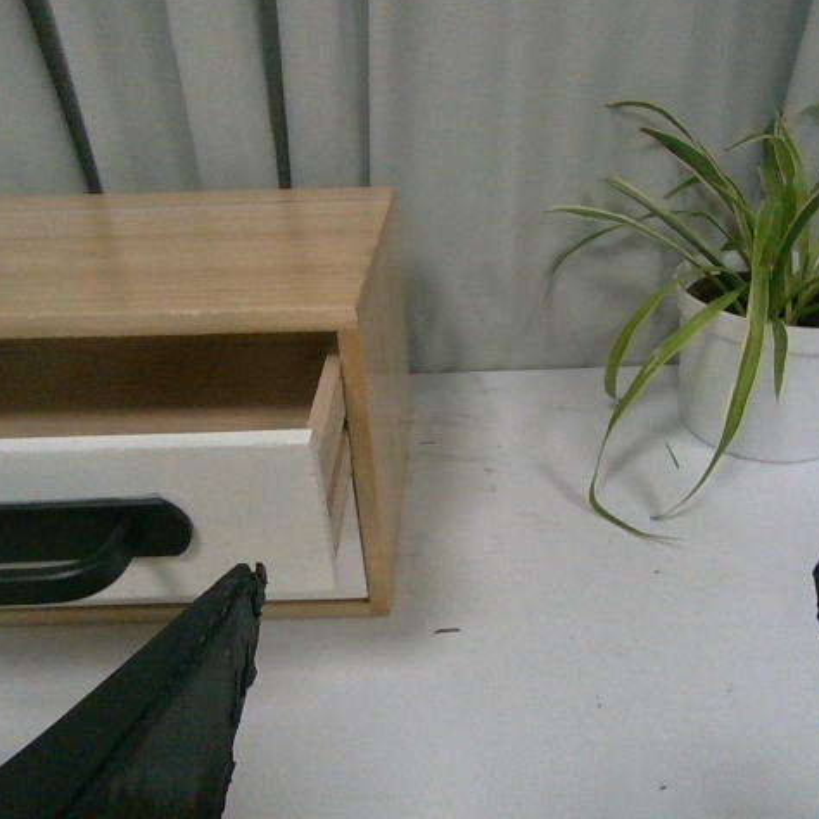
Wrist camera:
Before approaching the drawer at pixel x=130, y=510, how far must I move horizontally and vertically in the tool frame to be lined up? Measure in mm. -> left: 135 / down: 96
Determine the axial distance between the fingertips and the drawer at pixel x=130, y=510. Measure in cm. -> 13.5
